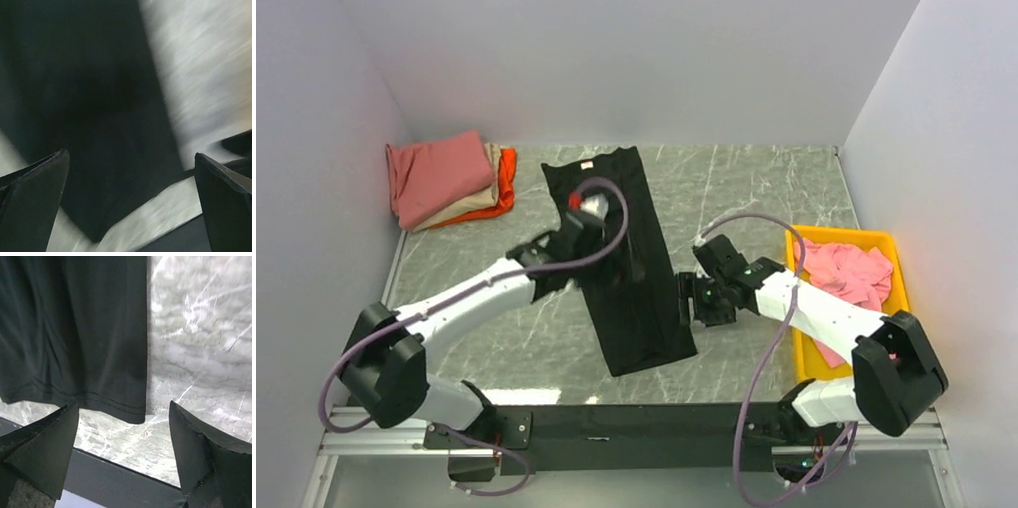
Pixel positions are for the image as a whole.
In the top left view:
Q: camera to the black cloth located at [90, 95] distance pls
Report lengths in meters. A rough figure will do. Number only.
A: 0.25
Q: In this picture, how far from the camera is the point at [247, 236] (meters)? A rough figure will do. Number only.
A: 0.07
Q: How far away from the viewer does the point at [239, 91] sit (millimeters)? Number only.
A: 348
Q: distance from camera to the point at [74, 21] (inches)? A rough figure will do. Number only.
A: 9
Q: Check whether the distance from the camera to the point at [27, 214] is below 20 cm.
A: Yes.
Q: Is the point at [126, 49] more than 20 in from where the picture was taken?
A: No.
